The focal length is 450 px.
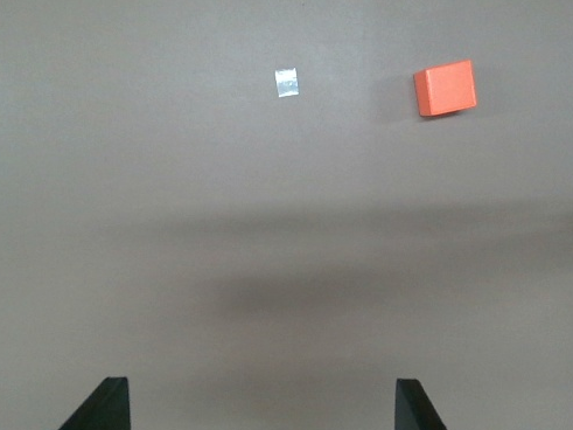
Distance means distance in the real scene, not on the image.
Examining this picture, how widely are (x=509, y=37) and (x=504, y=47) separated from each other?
1.1 cm

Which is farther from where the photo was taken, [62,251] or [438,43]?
[62,251]

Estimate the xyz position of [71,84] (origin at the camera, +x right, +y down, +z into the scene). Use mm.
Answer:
(-253, -153, 533)

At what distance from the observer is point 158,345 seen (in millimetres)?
602

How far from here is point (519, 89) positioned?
1.708ft

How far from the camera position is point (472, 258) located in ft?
1.856

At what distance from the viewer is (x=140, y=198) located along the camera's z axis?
55.9 cm

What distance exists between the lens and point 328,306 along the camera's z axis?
1.916 ft

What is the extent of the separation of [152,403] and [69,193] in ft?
0.998

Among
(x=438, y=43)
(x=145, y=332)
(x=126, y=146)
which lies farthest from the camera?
(x=145, y=332)

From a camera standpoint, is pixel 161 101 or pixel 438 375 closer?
pixel 161 101

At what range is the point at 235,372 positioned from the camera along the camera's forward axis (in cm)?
60.7

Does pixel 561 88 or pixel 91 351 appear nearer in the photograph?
pixel 561 88

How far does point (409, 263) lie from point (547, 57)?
11.32 inches

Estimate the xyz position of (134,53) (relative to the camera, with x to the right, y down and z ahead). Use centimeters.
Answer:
(-17.5, -18.7, 52.3)

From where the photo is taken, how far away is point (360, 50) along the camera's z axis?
0.517 metres

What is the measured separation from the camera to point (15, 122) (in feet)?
1.782

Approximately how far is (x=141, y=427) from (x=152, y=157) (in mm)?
377

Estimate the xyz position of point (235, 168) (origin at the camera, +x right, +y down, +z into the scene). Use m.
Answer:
(-0.062, -0.056, 0.549)

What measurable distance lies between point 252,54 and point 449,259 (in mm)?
347

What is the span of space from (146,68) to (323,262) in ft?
1.032

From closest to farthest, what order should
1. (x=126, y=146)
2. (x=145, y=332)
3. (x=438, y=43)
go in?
(x=438, y=43) → (x=126, y=146) → (x=145, y=332)

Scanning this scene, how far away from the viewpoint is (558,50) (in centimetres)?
51.0
